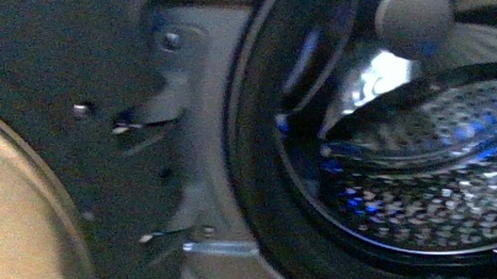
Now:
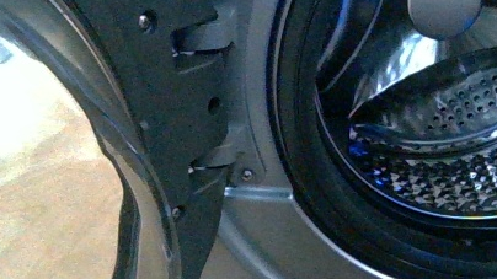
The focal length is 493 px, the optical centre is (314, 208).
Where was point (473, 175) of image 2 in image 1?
[447, 192]
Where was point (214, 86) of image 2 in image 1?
[166, 157]
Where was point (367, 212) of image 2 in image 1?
[334, 258]
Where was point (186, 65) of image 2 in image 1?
[134, 141]
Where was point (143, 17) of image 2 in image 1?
[80, 107]
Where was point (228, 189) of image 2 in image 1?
[190, 245]
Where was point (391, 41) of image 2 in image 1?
[363, 60]
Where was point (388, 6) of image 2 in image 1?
[358, 26]
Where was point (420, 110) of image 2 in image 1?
[393, 126]
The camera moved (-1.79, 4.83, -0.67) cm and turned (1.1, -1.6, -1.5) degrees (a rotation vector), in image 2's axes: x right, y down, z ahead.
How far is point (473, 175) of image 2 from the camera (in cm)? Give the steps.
Match in image 1: (447, 192)
Lens distortion: small
With the camera's turn undone = (447, 192) rotated by (-1.1, 1.6, 1.5) degrees = (462, 205)
Disparity in y = 205 - 175 = 30 px
Pixels from centre = 205 - 208 = -3 px
Depth = (focal length · move down - pixels from centre · move ahead) / disparity = (493 · 4.83 - (-3) · (-0.67)) / 30 = (2381.19 - 2.01) / 30 = 2379.18 / 30 = 79.3 cm
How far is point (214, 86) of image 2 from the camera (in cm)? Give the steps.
Match in image 1: (166, 157)
Lens distortion: small
With the camera's turn undone = (166, 157) rotated by (-1.1, 1.6, 1.5) degrees = (182, 163)
Disparity in y = 163 - 86 = 77 px
Pixels from centre = 163 - 208 = -45 px
Depth = (focal length · move down - pixels from centre · move ahead) / disparity = (493 · 4.83 - (-45) · (-0.67)) / 77 = (2381.19 - 30.15) / 77 = 2351.04 / 77 = 30.5 cm
